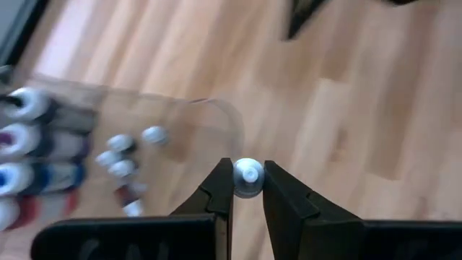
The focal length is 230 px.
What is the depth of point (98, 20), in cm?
34.0
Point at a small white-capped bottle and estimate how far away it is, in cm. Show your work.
Pixel: (249, 170)
Opposite edges: (248, 158), (248, 198)
Size in the image = 198 - 158 = 40 px
Real size ~ 1.7 cm
Depth = focal length * real size / size in the image = 230 * 1.7 / 40 = 9.8 cm
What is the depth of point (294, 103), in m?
0.315
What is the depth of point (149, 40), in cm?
33.3
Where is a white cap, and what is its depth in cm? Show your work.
Pixel: (16, 172)
Opposite edges: (17, 162), (17, 192)
Size in the image = 192 - 162 = 30 px
Real size ~ 2.8 cm
Depth = focal length * real size / size in the image = 230 * 2.8 / 30 = 21.5 cm
